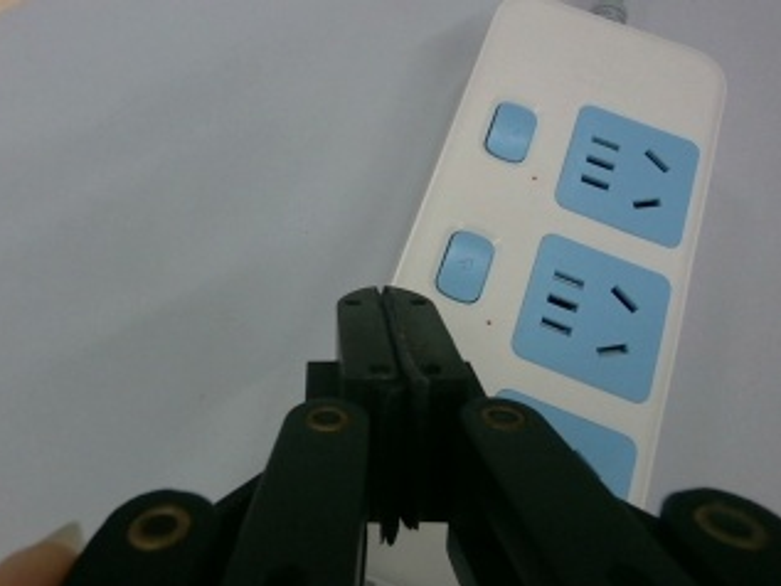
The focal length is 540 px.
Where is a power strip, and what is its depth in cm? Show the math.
Location: (550, 252)
Edges: (420, 216), (688, 272)
Apparent size = √((688 - 420)² + (272 - 216)²) = 274 px
True size ≈ 6.9 cm
Depth = focal length × true size / apparent size = 540 × 6.9 / 274 = 13.6 cm
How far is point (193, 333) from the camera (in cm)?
15.7
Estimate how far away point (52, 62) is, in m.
0.181
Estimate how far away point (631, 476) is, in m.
0.120
